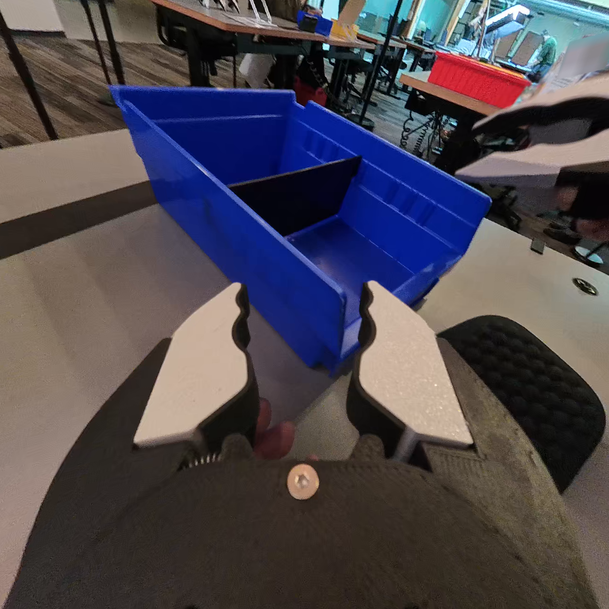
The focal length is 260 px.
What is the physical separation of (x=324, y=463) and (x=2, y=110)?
3.014 meters

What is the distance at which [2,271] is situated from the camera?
0.202 m

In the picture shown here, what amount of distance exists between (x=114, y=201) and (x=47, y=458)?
25.4 cm

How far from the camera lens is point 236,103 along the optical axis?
0.956 feet

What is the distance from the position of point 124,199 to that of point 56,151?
0.437ft

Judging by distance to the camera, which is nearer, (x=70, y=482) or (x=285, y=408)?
(x=70, y=482)

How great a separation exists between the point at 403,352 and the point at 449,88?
5.366ft

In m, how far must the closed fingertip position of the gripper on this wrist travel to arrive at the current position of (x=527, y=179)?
0.176

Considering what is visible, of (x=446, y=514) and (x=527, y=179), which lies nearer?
(x=446, y=514)

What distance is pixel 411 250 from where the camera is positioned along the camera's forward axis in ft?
0.969

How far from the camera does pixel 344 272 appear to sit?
11.12 inches

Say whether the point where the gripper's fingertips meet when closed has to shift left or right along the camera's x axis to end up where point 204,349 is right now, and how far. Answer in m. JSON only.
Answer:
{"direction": "left", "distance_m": 0.033}

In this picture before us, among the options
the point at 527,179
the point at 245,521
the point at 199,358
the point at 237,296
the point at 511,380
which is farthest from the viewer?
the point at 511,380

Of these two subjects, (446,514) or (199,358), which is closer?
(446,514)

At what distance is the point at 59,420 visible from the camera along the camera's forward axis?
0.493 feet

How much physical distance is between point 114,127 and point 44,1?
2.459 metres

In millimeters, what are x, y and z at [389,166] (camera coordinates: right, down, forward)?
(93, -151, 279)

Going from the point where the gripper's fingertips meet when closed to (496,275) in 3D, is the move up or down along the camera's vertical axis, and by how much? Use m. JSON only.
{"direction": "up", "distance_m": 0.028}

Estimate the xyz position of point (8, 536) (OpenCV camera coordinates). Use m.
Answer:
(-0.138, 0.108, 0.119)

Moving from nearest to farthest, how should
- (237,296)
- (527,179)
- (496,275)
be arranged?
1. (237,296)
2. (527,179)
3. (496,275)

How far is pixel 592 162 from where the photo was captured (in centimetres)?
15.4

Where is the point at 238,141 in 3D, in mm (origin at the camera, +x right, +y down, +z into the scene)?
(-82, -201, 316)

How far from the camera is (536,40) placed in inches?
137.20

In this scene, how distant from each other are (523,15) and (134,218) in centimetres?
360.8

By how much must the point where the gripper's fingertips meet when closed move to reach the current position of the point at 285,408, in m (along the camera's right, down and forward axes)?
(-0.013, 0.084, 0.038)

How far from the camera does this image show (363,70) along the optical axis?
11.414 ft

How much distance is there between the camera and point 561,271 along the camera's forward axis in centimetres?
38.7
